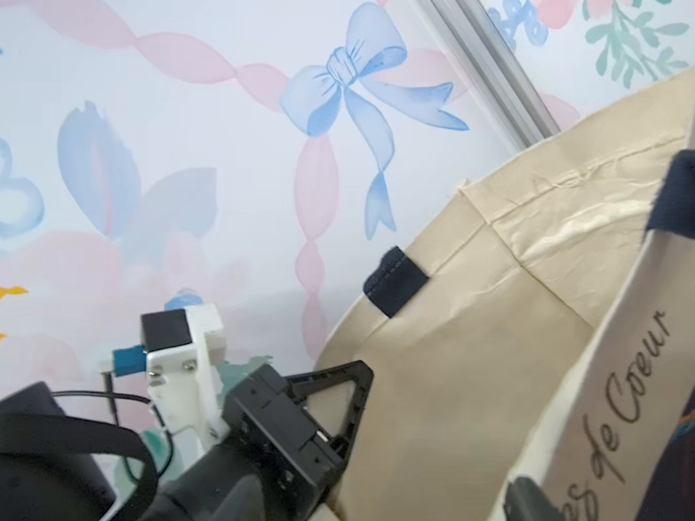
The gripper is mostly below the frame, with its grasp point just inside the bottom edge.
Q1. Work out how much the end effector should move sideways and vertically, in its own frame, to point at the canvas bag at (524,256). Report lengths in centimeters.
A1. Right by 7.6 centimeters, down by 4.3 centimeters

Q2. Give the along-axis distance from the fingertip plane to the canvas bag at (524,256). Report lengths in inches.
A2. Roughly 7.3 inches

